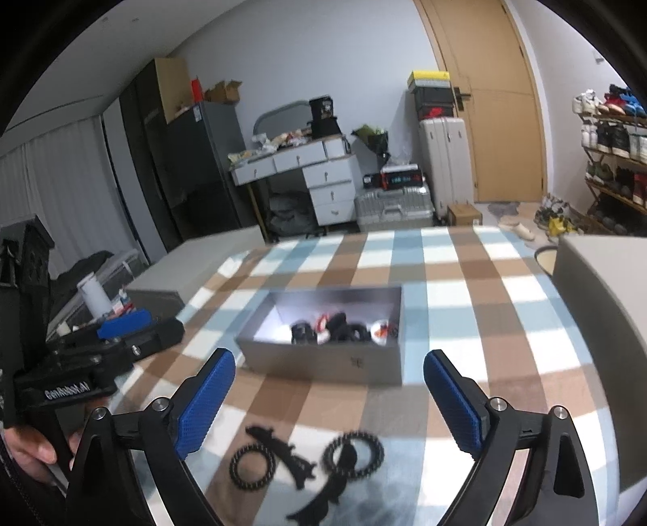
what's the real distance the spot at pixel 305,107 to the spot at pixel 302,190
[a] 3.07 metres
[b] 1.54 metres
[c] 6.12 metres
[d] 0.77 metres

d

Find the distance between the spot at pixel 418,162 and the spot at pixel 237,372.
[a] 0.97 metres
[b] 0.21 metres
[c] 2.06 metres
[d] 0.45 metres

c

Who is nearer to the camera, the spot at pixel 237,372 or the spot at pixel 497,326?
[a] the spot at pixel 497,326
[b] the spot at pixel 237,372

a

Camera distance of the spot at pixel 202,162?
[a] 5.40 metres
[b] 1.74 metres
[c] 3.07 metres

b

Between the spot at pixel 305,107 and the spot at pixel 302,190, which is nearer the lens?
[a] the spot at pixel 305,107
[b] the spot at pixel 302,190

a

